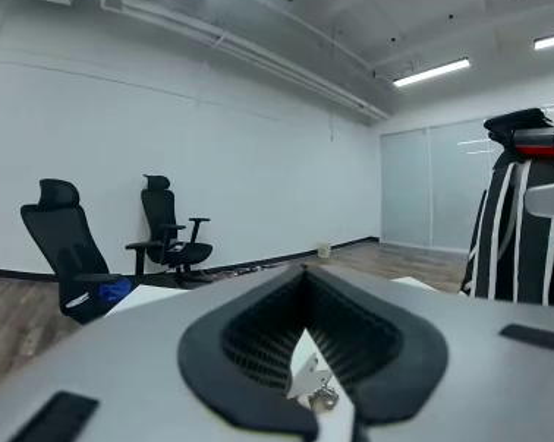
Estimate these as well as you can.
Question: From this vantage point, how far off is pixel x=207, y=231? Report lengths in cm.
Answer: Looks like 265.2 centimetres.

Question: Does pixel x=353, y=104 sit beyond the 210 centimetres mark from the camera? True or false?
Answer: true

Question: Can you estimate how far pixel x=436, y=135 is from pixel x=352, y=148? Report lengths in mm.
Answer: They're about 1687 millimetres apart.

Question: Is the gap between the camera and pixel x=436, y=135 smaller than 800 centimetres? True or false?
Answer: true

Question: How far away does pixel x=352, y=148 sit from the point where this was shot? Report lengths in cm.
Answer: About 405.9 centimetres.

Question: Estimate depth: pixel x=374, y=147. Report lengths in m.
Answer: Estimated at 4.462 metres.

